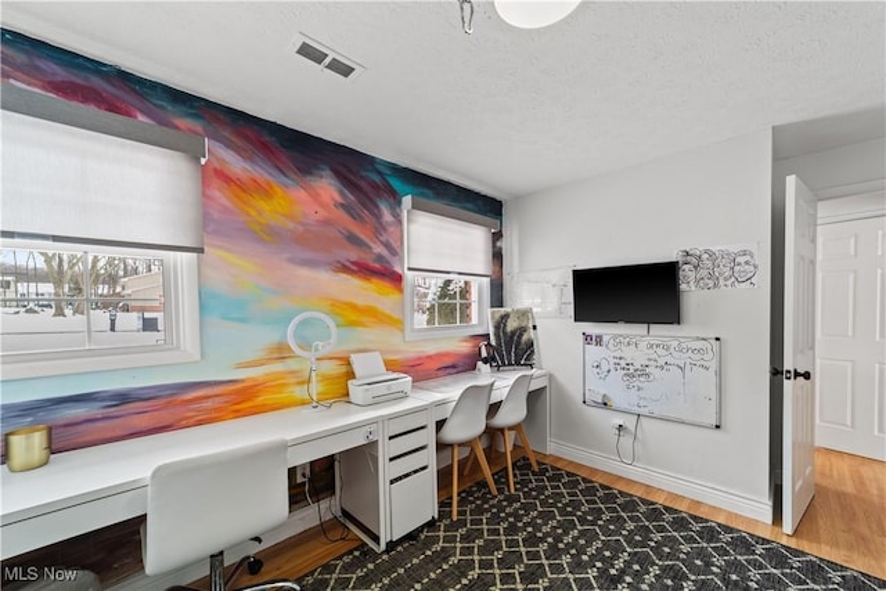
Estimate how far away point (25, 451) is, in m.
1.34
